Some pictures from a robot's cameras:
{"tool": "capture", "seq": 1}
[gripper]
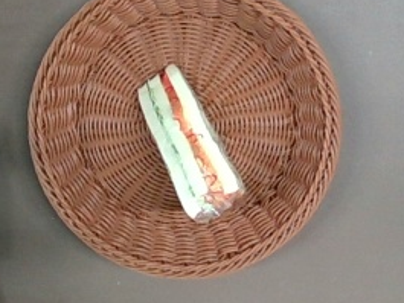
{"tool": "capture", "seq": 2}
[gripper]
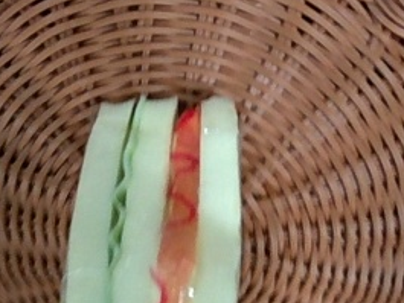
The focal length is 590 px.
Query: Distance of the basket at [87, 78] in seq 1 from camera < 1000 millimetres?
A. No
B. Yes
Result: B
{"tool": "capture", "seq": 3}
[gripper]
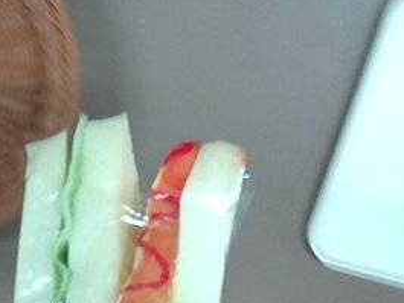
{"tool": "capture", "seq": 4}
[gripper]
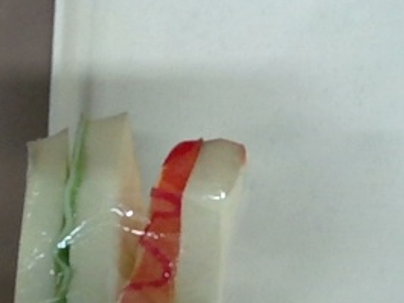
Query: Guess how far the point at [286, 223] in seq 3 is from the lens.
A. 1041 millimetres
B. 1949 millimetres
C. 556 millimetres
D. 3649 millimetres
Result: C
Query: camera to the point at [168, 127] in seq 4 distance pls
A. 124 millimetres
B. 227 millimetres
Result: B
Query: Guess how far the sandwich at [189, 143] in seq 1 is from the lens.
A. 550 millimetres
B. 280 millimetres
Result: A
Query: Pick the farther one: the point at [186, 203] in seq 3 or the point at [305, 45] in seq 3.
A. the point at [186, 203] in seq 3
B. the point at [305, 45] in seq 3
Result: B
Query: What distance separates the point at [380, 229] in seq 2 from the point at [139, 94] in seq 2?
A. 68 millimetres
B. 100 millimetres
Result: B
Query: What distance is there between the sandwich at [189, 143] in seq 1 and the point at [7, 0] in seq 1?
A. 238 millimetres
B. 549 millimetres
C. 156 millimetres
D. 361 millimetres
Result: A
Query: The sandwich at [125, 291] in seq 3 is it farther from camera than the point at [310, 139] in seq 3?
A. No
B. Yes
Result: A
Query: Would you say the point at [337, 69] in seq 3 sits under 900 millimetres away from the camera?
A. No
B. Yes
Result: B
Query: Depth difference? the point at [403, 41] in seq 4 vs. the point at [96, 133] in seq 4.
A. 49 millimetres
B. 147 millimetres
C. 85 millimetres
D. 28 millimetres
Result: C
